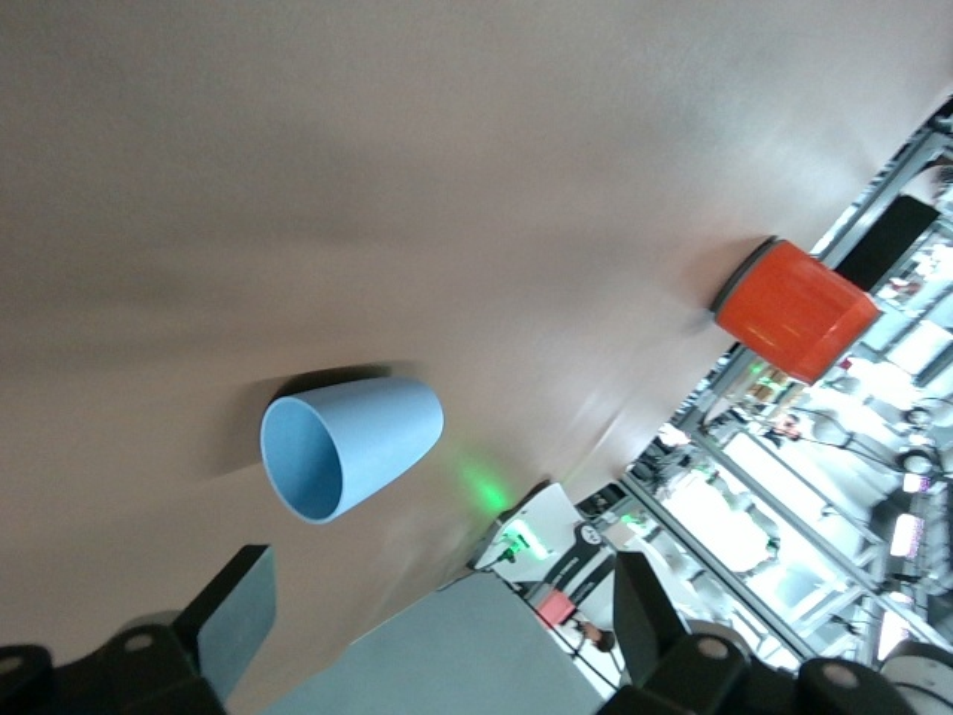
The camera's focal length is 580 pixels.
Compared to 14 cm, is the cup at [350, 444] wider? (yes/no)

No

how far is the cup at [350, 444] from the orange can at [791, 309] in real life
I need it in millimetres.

844 mm or so.

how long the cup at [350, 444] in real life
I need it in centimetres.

Best guess, 12.2 cm.

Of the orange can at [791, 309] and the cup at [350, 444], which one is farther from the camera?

The orange can is further away.

